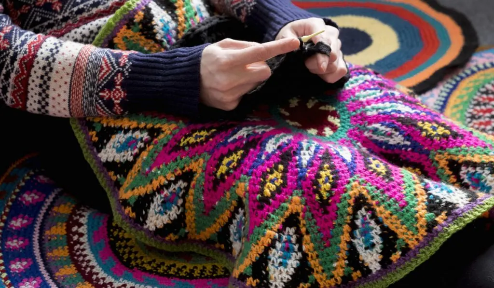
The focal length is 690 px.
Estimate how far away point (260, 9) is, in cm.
101.0
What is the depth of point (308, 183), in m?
0.820
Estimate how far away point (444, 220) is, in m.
0.782
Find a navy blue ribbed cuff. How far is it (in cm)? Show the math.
Pixel: (165, 81)
Opposite edges: (127, 94), (200, 69)
Span in the image = √((200 - 127)² + (94 - 69)²) = 77 px
Physical span ≈ 10.0 cm
Depth = focal length × physical span / span in the image = 690 × 10.0 / 77 = 89.6 cm
